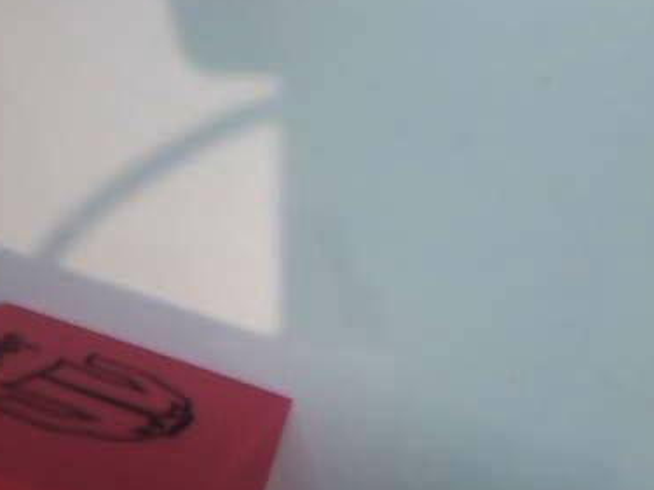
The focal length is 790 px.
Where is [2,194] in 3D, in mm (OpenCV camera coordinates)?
(-53, -8, 137)

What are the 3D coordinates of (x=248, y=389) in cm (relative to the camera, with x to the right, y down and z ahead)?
(-1.3, 2.3, 12.9)

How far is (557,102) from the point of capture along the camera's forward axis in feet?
0.383

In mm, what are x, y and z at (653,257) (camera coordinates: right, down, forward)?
(49, 2, 116)

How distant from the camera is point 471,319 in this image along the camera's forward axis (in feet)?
0.403

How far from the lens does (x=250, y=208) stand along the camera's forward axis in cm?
12.8

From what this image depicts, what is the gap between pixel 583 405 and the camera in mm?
120

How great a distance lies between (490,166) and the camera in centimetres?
12.0

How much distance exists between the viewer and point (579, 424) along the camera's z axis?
0.396 ft

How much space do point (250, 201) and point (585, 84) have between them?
5.4cm

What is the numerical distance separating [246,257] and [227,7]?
38 millimetres

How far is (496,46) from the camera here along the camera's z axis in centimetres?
11.8

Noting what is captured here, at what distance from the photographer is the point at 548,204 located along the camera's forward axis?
0.389 ft

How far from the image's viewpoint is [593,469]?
0.397 feet

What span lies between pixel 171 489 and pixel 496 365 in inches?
2.16

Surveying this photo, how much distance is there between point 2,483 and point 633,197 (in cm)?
9.1

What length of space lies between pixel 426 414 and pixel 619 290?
0.036 meters

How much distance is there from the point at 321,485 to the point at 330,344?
2.4 centimetres
